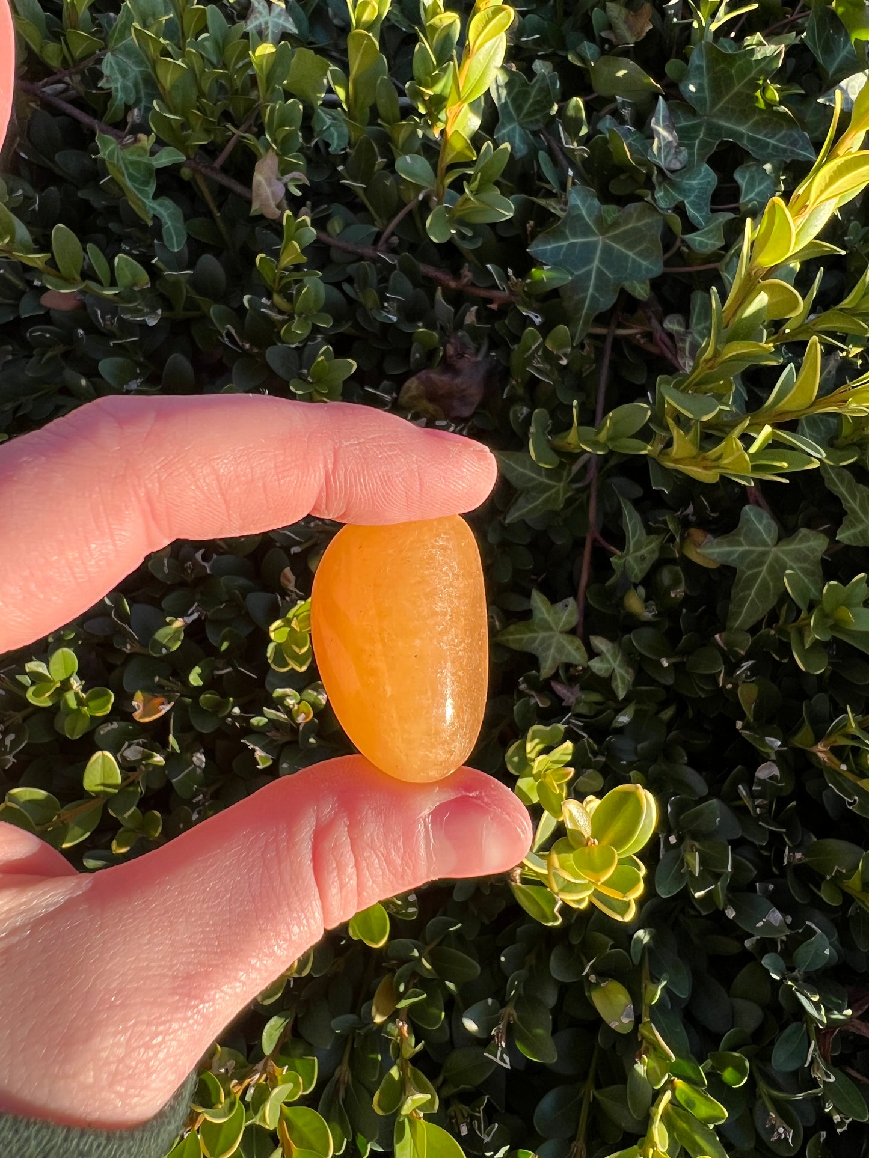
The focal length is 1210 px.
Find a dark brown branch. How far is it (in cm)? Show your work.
Location: (245, 195)
Opposite edges: (18, 83), (509, 302)
Span in pixels = √((509 - 18)² + (302 - 83)²) = 538 px
True span ≈ 10.3 cm
Distance from the camera = focal length · true span / span in pixels = 1210 · 10.3 / 538 = 23.2 cm
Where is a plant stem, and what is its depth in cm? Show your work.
Location: (595, 477)
Opposite edges: (578, 634), (613, 310)
Span in pixels = √((613 - 578)² + (634 - 310)²) = 326 px
True span ≈ 6.1 cm
Distance from the camera = focal length · true span / span in pixels = 1210 · 6.1 / 326 = 22.6 cm
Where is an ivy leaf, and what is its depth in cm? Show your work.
Location: (600, 252)
Opposite edges: (562, 294), (643, 202)
Span in pixels = √((643 - 562)² + (294 - 202)²) = 123 px
True span ≈ 2.3 cm
Distance from the camera = focal length · true span / span in pixels = 1210 · 2.3 / 123 = 22.6 cm
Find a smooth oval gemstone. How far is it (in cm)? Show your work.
Location: (403, 643)
Opposite edges: (394, 524), (417, 779)
Span in pixels = √((417 - 394)² + (779 - 524)²) = 256 px
True span ≈ 4.2 cm
Distance from the camera = focal length · true span / span in pixels = 1210 · 4.2 / 256 = 19.9 cm
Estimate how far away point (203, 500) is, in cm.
19.7
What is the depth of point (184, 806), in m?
0.227
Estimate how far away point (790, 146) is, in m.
0.229
